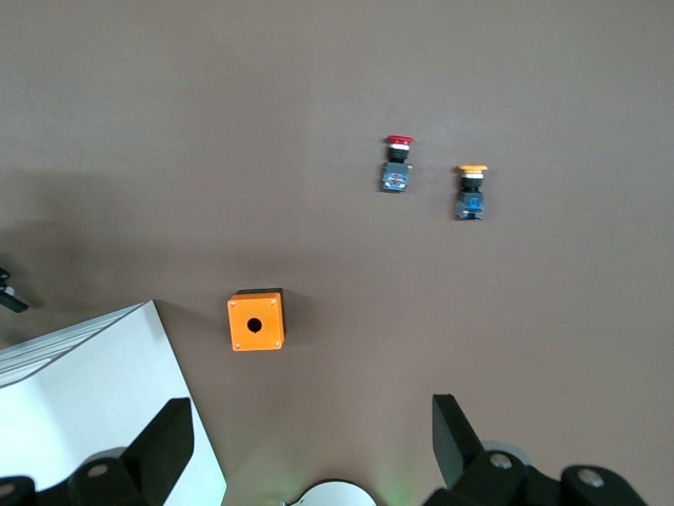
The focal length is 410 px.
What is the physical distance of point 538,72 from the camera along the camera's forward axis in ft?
1.911

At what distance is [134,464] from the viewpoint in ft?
0.369

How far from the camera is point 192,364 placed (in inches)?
26.28

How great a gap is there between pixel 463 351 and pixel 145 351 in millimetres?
485

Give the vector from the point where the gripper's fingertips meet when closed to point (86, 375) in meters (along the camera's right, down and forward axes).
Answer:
(-0.268, 0.074, 0.282)

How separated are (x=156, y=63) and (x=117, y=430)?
49.8 cm

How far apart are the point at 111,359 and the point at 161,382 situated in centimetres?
11.8

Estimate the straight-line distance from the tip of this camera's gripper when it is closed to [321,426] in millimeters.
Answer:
568

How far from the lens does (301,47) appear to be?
583mm

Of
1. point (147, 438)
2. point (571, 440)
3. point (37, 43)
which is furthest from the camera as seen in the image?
point (571, 440)

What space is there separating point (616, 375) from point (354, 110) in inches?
23.55

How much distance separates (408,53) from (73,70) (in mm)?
491

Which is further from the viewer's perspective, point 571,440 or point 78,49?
point 571,440

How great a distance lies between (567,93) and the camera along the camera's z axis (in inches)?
23.10

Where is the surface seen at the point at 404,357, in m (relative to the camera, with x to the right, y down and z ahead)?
(0.106, 0.167, 0.661)

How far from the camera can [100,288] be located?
0.648 meters

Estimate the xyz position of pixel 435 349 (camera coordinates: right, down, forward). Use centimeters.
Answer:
(15.5, 15.3, 65.7)

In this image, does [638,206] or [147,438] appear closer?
[147,438]

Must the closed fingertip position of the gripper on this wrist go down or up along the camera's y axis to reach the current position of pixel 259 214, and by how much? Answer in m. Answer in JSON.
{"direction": "up", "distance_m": 0.121}

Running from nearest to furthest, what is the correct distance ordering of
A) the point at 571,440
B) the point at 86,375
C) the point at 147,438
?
the point at 147,438, the point at 86,375, the point at 571,440

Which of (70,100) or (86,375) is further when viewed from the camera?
(70,100)

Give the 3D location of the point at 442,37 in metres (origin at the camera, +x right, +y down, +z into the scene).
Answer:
(0.147, -0.309, 0.577)

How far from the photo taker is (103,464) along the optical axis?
0.104 meters

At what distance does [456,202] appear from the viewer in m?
0.618

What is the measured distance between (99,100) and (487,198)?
0.598 metres

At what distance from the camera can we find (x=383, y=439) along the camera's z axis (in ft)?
2.250

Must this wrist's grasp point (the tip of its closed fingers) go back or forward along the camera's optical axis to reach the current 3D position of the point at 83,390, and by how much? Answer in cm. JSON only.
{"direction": "forward", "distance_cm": 27.0}
